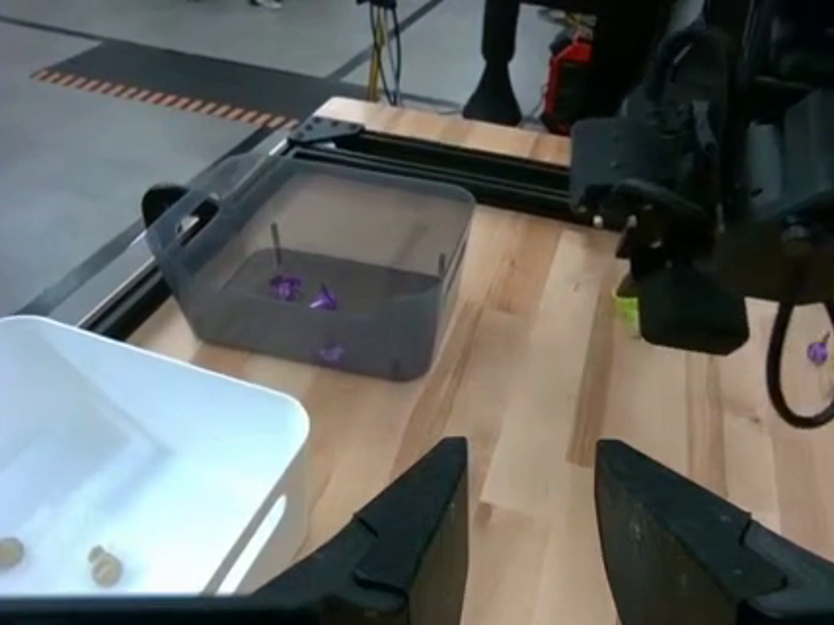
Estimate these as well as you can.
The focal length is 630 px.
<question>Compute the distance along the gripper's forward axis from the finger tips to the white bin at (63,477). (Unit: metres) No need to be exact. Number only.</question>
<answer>0.21</answer>
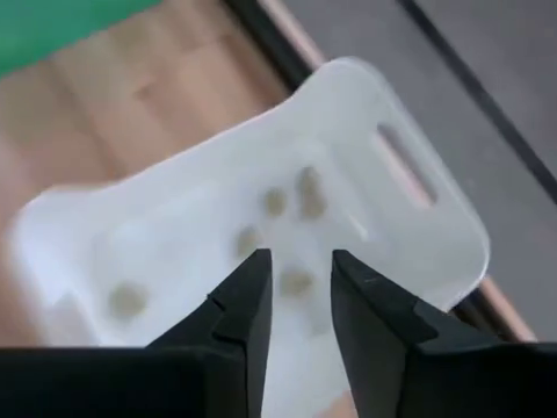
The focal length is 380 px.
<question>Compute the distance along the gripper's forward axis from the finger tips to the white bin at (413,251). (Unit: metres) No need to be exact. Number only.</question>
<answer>0.11</answer>
